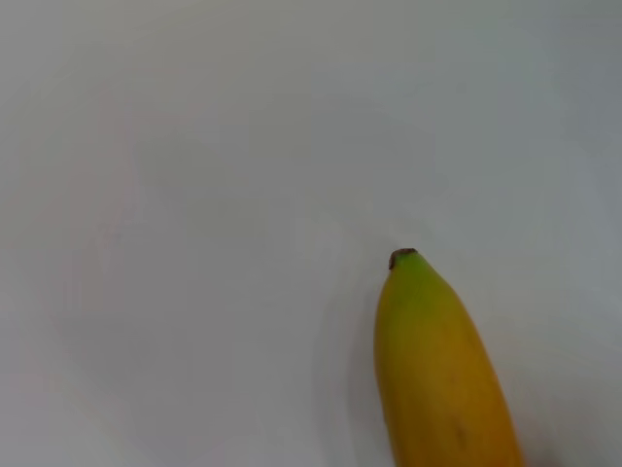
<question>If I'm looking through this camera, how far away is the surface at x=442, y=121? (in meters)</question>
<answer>0.222 m</answer>
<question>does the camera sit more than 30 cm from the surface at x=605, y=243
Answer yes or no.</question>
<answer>No</answer>
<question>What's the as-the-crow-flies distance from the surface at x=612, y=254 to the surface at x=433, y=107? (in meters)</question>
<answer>0.081 m</answer>
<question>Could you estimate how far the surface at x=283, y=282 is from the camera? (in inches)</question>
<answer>8.6 in</answer>
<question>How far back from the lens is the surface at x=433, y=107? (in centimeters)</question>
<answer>22.4 cm</answer>
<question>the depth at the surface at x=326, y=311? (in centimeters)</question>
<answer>21.5 cm</answer>
